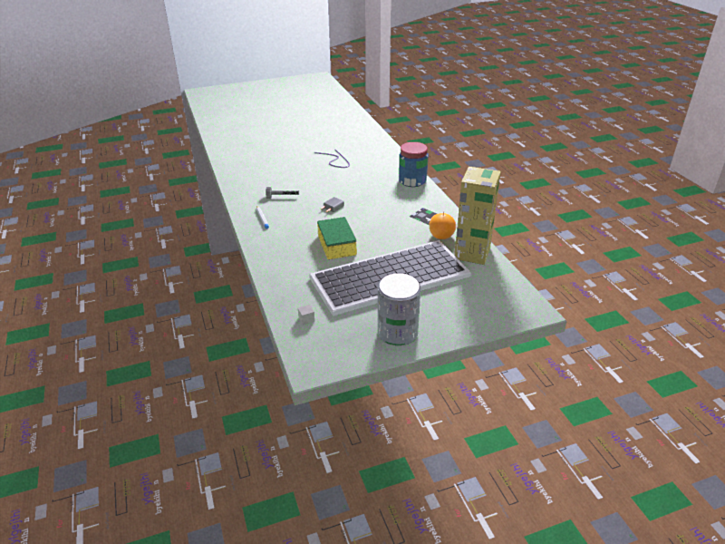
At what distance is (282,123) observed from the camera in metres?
1.899

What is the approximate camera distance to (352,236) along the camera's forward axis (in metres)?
1.312

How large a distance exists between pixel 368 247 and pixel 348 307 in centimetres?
22.1

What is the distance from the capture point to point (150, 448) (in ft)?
5.824

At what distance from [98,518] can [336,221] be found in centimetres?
100.5

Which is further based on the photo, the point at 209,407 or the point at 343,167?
the point at 209,407

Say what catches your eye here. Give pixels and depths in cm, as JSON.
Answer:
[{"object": "charger", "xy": [333, 204], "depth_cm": 146.8}, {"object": "keyboard", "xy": [366, 274], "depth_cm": 124.5}, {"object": "sponge", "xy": [336, 238], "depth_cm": 130.7}, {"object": "can", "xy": [398, 309], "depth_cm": 104.2}]

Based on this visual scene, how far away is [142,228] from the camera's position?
273.4 cm

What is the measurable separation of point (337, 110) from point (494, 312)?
1.062m

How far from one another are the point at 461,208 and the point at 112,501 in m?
1.201

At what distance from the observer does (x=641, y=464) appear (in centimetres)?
171.7

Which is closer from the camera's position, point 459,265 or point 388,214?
point 459,265

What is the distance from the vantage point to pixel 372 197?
152.7cm

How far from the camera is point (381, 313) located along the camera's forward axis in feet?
3.497

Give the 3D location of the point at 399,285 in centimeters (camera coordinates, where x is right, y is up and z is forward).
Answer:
(6.3, -2.3, 105.9)

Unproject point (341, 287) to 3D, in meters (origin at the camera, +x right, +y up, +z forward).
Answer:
(-0.042, -0.031, 1.206)

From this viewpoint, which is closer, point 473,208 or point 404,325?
point 404,325

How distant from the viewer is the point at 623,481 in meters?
1.673
